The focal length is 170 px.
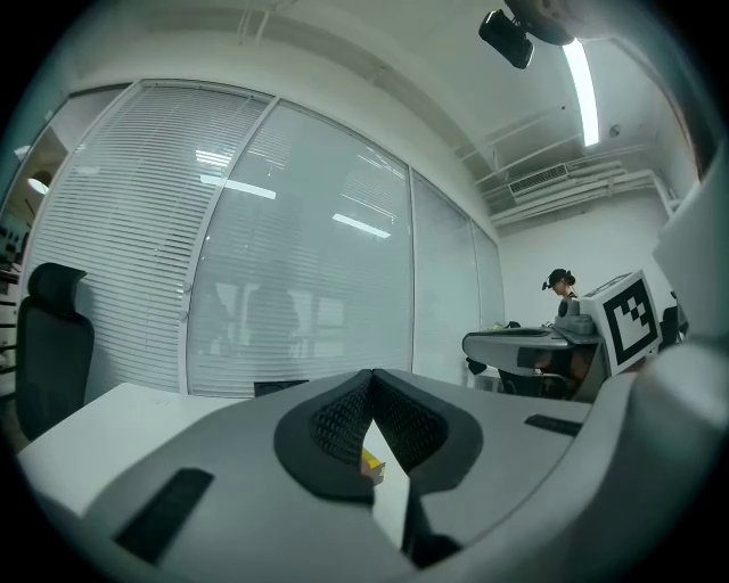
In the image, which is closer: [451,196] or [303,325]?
[303,325]

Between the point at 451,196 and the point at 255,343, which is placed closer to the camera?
the point at 255,343

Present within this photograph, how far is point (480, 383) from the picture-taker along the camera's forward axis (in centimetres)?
155.7

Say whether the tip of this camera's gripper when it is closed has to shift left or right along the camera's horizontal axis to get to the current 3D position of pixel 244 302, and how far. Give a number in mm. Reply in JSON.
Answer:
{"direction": "left", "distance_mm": 447}

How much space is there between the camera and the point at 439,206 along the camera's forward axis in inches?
54.87

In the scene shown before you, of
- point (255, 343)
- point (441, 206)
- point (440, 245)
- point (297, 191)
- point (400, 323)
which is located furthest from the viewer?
point (441, 206)

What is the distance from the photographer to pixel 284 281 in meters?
0.64

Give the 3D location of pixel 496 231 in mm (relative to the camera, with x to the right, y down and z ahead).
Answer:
(2269, -999, 2497)

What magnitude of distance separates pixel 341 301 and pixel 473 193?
2.60 m

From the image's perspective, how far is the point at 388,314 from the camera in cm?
90.9

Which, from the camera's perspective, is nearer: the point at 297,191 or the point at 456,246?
the point at 297,191

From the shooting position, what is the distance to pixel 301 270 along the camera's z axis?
68.1 cm

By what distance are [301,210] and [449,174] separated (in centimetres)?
188.0

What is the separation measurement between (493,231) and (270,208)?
3.15 metres

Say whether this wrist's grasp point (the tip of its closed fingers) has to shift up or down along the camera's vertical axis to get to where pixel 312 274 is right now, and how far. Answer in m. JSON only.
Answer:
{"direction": "up", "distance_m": 0.112}

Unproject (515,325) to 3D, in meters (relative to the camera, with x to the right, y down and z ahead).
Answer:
(2.224, 0.539, 2.054)

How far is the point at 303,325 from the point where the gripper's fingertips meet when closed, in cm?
61.5

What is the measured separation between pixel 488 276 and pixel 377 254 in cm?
179.2

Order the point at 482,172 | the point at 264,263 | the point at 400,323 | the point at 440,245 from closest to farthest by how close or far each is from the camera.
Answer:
the point at 264,263 < the point at 400,323 < the point at 440,245 < the point at 482,172

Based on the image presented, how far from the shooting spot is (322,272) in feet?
2.40

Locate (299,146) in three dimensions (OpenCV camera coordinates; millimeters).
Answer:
(-350, -751, 716)

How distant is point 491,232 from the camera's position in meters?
2.29

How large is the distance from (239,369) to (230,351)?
74 millimetres

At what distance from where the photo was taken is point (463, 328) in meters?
1.37

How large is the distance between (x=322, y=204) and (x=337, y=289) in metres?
0.42

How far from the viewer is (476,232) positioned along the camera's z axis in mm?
1881

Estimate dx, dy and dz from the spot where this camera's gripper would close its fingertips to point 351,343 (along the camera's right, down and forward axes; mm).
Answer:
(-73, 197, 656)
